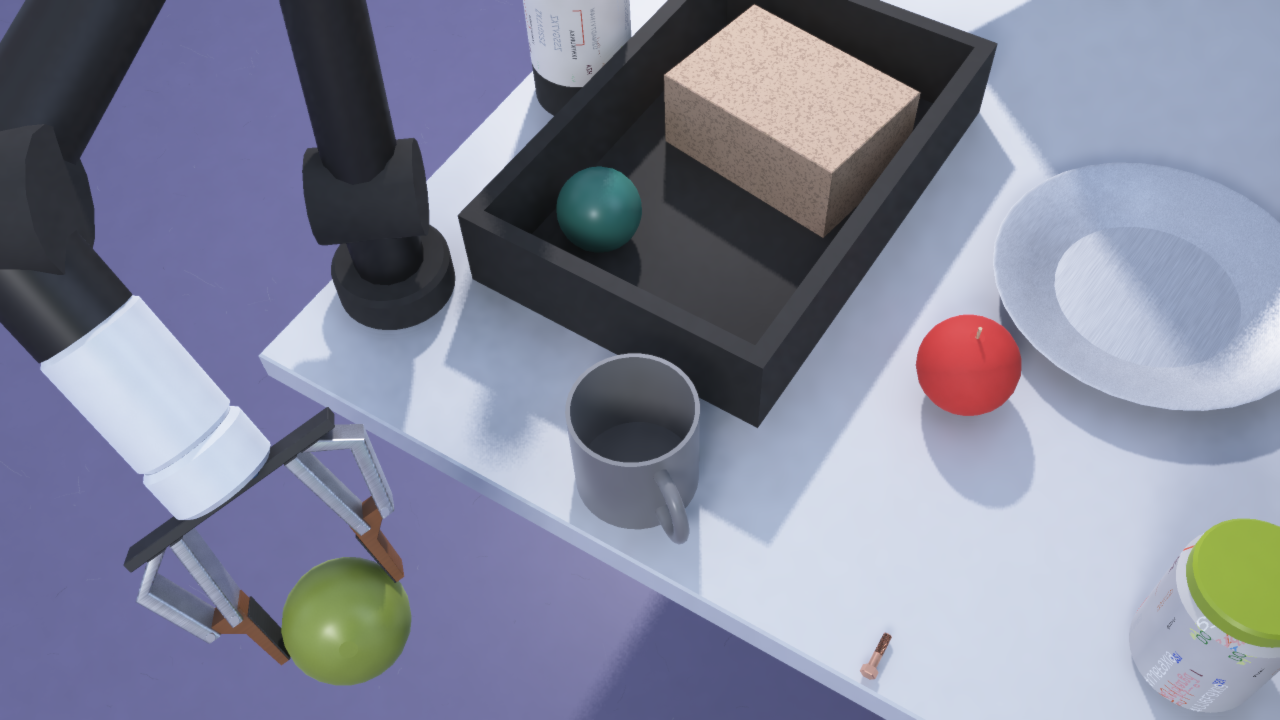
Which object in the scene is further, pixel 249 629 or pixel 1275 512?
pixel 1275 512

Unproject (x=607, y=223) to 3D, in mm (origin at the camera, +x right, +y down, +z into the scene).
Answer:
(-25, -103, 902)

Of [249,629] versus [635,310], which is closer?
[249,629]

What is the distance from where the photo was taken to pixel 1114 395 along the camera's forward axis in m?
0.830

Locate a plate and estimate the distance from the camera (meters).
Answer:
(1146, 284), 0.911 meters

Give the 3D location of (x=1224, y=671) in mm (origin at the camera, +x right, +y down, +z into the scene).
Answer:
(329, 175, 670)

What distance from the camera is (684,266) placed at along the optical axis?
0.938 meters

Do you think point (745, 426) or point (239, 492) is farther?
point (745, 426)

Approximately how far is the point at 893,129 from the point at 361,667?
57.9 cm

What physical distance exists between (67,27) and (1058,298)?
27.19 inches

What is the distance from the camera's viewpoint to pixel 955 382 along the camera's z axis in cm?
80.9

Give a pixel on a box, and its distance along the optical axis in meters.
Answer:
(788,117), 0.924 meters

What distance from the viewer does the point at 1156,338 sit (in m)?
0.881

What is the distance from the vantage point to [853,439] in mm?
845

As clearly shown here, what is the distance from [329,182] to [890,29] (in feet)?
1.603

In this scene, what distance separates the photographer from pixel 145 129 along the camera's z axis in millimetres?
2108

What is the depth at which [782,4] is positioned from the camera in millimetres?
1051

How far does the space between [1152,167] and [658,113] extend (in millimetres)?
408

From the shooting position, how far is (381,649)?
62.0cm
